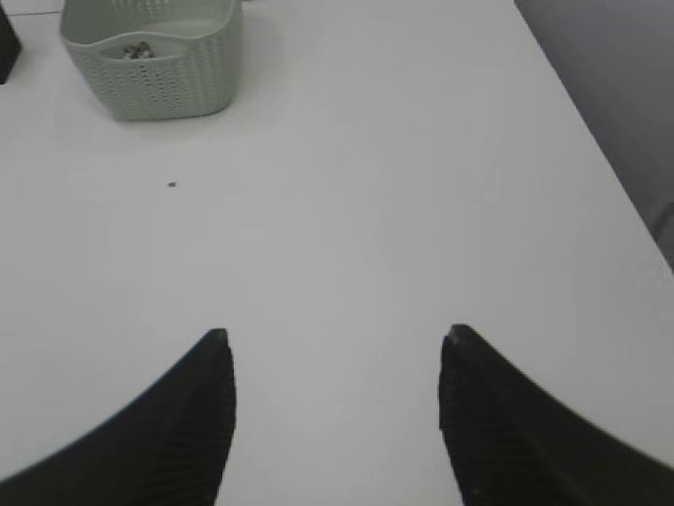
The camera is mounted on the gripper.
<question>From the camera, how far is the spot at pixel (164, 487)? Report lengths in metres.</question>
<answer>Approximately 0.074 metres.</answer>
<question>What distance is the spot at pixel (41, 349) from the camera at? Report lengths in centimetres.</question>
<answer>Approximately 35.9 centimetres.</answer>
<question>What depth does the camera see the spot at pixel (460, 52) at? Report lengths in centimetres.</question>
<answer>Approximately 56.6 centimetres.</answer>
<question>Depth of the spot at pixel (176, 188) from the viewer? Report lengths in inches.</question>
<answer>Approximately 17.8 inches.</answer>
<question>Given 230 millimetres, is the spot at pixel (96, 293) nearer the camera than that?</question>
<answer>No.</answer>
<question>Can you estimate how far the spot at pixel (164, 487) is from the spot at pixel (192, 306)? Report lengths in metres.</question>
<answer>Approximately 0.316 metres.</answer>
